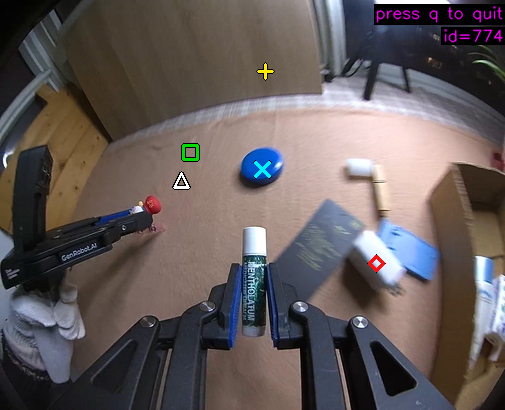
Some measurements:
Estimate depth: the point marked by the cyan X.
Roughly 21.6 cm from the viewpoint.
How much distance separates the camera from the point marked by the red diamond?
I'd estimate 12.4 cm.
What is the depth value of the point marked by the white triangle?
Roughly 26.0 cm.
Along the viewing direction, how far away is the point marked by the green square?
Depth: 28.3 cm.
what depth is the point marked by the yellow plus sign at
26.3 cm, roughly.
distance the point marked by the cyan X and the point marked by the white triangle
I get 12.1 cm.
